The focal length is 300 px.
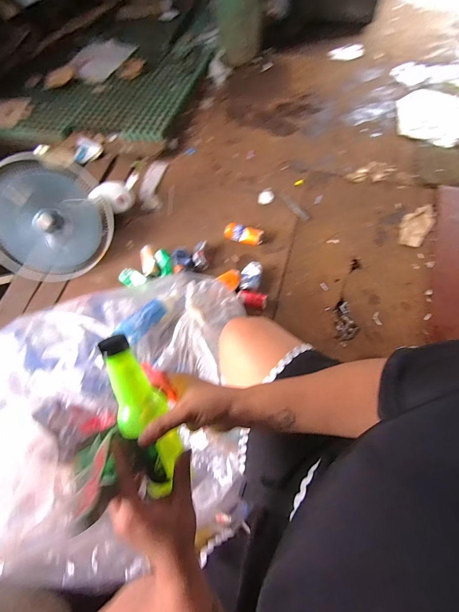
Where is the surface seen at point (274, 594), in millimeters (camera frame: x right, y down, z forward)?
(38, 244, 252)

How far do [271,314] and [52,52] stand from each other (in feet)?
7.569

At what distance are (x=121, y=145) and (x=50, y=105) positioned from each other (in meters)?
0.553

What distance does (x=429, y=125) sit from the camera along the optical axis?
1400 mm

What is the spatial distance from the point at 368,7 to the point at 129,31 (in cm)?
142.4

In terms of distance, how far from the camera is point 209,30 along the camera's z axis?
188.5cm

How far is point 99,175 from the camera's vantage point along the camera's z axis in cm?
146.3

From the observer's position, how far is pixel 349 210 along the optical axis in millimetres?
1262

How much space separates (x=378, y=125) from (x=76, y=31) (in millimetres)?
2094

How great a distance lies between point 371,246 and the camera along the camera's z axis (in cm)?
118.5

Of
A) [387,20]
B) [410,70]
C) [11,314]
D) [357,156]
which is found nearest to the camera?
[11,314]

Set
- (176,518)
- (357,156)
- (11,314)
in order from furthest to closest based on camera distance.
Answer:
(357,156)
(11,314)
(176,518)

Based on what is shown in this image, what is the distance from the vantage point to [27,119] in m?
1.538

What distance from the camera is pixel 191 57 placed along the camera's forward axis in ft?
5.484

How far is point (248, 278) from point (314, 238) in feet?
1.128

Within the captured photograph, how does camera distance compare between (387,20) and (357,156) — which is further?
(387,20)

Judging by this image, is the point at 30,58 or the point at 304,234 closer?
the point at 304,234

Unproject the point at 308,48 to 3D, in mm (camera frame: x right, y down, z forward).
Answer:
(501, -1624, 1873)

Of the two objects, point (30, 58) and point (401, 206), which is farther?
point (30, 58)

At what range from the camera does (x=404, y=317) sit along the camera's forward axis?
3.457ft

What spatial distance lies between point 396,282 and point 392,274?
0.107ft

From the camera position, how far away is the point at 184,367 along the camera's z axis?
762 millimetres

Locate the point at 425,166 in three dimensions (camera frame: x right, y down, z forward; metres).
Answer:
(0.881, -0.626, 1.334)
